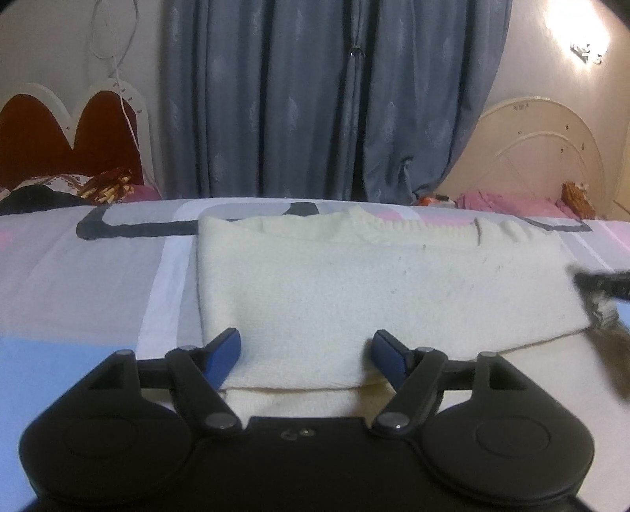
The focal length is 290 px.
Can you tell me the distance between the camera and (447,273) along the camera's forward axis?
20.1cm

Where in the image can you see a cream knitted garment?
(354, 283)

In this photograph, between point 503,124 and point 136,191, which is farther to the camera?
point 503,124

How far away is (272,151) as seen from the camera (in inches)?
40.45

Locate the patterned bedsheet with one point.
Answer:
(78, 283)

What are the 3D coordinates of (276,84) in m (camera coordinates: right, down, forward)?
(-0.119, -0.660, 0.892)

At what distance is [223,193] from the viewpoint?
1.06 metres

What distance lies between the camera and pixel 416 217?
28.4 centimetres

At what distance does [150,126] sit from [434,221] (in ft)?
3.70

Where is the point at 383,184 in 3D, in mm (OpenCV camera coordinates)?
(303, -350, 1143)

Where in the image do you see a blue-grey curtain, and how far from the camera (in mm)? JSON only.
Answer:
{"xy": [334, 98], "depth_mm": 998}

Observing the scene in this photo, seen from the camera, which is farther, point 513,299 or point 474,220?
point 474,220

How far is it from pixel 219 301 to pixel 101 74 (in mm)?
1306

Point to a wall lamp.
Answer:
[582,43]

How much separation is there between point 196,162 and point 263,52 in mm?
484

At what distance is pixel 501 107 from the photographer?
1037 mm

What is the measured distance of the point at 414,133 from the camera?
102.1 centimetres

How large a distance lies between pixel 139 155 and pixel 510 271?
1.22 metres

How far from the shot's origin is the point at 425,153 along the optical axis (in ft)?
3.49

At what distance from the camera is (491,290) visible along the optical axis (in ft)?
0.62

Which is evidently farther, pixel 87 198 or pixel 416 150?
pixel 416 150
